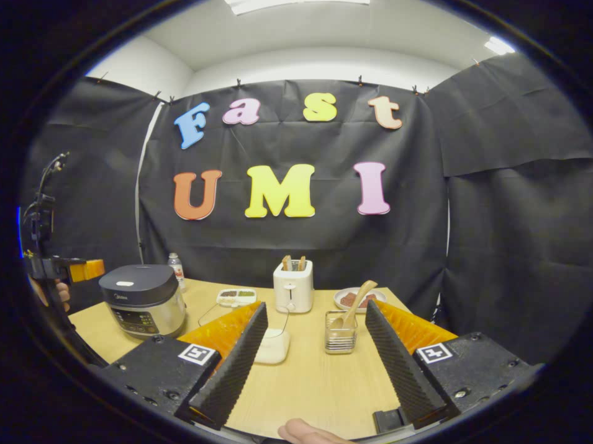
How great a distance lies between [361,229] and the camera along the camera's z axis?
952 mm

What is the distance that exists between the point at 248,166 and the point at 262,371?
1037 millimetres

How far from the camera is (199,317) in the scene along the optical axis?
0.544 meters

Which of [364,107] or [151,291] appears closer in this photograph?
[151,291]

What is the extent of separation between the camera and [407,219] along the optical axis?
0.932 metres

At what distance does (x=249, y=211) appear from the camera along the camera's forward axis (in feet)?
3.323

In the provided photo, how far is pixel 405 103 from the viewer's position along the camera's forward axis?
972 millimetres

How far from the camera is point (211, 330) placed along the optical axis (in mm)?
94

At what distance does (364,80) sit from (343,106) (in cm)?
39.1

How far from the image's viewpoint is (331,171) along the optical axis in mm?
1009

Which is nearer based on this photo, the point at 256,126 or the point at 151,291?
the point at 151,291

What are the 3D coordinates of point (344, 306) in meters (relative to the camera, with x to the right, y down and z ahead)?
(0.167, 0.344, 0.634)

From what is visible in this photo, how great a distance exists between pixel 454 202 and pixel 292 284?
981 millimetres

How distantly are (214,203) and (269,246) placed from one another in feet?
1.326

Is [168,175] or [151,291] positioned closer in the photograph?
[151,291]

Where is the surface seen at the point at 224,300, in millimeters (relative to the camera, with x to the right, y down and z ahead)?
(-293, 350, 696)

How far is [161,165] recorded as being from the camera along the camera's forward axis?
3.111 ft

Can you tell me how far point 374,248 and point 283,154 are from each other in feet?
2.464

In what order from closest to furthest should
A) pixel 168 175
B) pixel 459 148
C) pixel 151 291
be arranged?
pixel 151 291, pixel 459 148, pixel 168 175

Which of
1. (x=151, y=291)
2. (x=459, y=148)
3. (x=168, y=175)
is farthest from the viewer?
(x=168, y=175)

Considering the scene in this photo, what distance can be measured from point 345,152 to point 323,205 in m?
0.365

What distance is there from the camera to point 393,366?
0.067 meters

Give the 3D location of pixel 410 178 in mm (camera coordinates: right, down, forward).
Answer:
(628, -282, 943)
